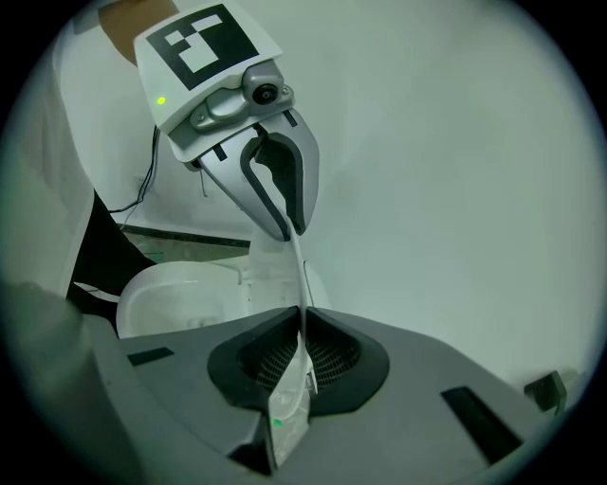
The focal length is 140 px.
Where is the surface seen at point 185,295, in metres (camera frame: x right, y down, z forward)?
(-0.355, 0.167, 0.341)

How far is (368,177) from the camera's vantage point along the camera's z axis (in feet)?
1.818

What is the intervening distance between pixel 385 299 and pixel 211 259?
0.934m

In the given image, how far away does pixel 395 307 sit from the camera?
39.5 centimetres

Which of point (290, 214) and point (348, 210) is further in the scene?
point (348, 210)

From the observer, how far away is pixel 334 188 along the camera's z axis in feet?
2.419

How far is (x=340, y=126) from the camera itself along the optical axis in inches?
18.35

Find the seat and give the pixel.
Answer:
(172, 296)

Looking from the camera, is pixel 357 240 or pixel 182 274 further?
pixel 357 240

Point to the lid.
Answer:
(276, 259)

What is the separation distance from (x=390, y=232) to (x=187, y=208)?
0.933m

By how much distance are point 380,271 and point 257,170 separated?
2.068ft

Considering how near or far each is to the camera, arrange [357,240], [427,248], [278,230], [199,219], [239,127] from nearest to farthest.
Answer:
[239,127] < [278,230] < [427,248] < [357,240] < [199,219]

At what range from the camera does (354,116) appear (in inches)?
17.26

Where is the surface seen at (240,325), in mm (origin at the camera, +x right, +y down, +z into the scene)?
(-34, 45, 65)

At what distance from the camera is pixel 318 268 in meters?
0.774

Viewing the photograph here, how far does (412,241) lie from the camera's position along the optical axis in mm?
388

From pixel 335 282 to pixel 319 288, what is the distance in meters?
0.287

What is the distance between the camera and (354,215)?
60.6 cm
